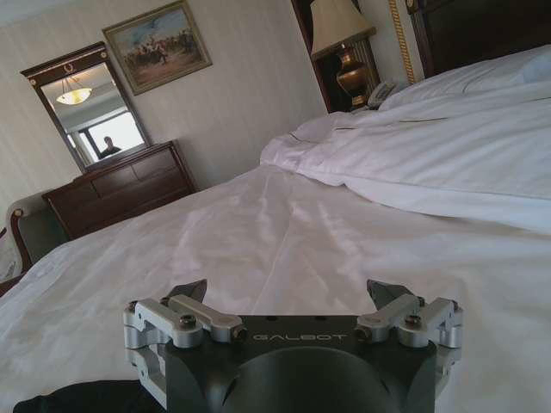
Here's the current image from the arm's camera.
what is distance of the spot at (489, 186) to the camera
1. 584 mm 2. 399 mm
2
what is distance of the spot at (394, 34) to the camera
1. 2002 mm 2. 3630 mm
1
Is the spot at (58, 38) further back in the scene than the spot at (318, 188)?
1. Yes 2. No
1
how far away is the spot at (514, 259) from the camera in this shot
1. 241 mm 2. 492 mm 3. 344 mm 4. 168 mm
3
What's the depth to the spot at (151, 33)?
1. 3082 mm 2. 6506 mm
1
depth of the spot at (495, 380)
1. 244 mm 2. 571 mm 3. 373 mm
1
